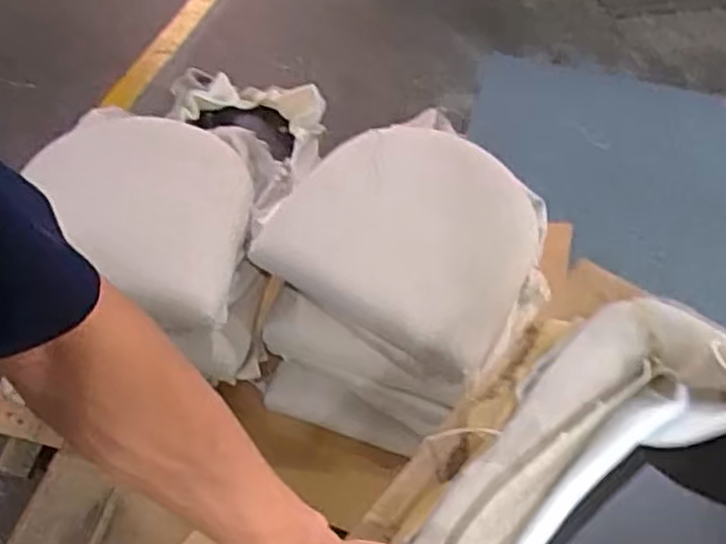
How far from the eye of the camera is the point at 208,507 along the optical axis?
0.444 meters

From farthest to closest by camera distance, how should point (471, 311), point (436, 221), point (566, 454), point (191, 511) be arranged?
1. point (436, 221)
2. point (471, 311)
3. point (566, 454)
4. point (191, 511)

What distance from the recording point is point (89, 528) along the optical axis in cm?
133.8

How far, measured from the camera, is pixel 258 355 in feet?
4.773

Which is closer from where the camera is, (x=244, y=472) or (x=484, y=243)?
(x=244, y=472)

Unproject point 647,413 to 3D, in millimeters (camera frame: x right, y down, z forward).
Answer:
(211, 105, 562)

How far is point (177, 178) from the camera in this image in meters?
1.543

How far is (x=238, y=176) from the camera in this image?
1.512m

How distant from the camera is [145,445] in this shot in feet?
1.368

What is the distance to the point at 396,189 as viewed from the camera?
4.798 ft

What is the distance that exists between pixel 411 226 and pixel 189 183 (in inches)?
18.25

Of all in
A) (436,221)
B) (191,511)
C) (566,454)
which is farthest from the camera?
(436,221)

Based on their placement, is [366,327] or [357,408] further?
[357,408]

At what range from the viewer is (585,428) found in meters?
0.537

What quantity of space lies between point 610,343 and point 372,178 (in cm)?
92.5

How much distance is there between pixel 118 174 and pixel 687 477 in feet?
4.296

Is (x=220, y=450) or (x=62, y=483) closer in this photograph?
(x=220, y=450)

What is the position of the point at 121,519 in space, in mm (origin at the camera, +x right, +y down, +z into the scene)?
(-428, 439, 1338)

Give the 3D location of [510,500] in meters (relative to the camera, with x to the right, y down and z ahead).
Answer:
(0.099, 0.153, 0.505)

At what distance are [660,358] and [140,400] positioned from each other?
39.8 cm

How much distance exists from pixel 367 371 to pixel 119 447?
3.224 ft

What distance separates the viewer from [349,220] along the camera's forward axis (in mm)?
1430

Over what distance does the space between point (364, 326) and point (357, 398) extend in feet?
0.708
